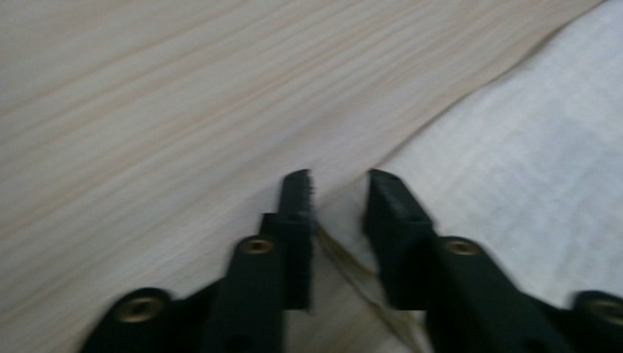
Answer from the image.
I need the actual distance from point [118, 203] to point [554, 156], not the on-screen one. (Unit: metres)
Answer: approximately 0.169 metres
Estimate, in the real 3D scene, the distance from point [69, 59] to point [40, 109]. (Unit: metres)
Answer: approximately 0.028 metres
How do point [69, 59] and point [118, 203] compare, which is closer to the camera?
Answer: point [118, 203]
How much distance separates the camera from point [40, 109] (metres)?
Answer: approximately 0.136 metres
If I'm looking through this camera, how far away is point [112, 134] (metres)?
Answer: approximately 0.131 metres
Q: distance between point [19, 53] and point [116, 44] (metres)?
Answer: approximately 0.044 metres
